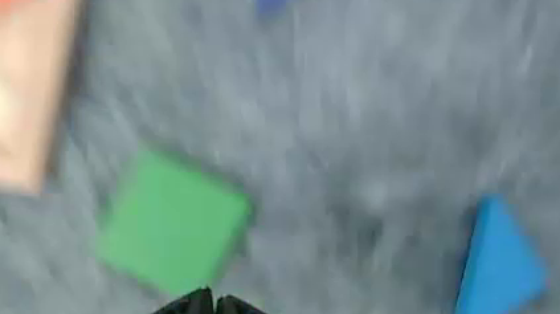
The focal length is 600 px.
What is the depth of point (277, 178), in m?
0.182
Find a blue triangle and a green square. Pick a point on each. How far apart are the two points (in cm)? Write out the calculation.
Blue triangle: at (495, 272), depth ≈ 18.2 cm
Green square: at (175, 221), depth ≈ 17.2 cm
Gap across the image ≈ 9.7 cm
Depth gap = 18.2 - 17.2 = 1.0 cm
Distance = sqrt(gap across the image^2 + depth gap^2) = sqrt(9.7^2 + 1.0^2) = 9.8 cm
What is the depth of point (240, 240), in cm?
18.3
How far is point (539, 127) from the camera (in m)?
0.188
